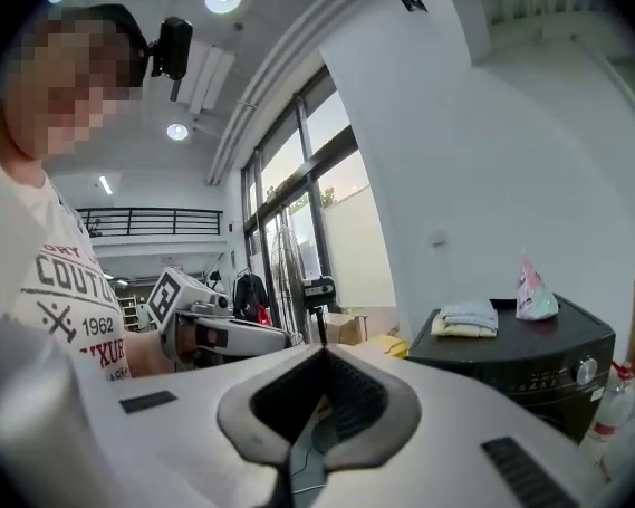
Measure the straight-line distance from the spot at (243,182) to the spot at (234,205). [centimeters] My estimate is 74.3 cm.
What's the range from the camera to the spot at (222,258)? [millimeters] The camera is 4374 mm from the spot at (222,258).
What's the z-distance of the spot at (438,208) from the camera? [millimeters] That's 927 mm.
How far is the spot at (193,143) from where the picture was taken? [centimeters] It's roughly 353.5 cm from the lens.
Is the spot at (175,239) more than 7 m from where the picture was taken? no
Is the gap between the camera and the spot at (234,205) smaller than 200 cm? no
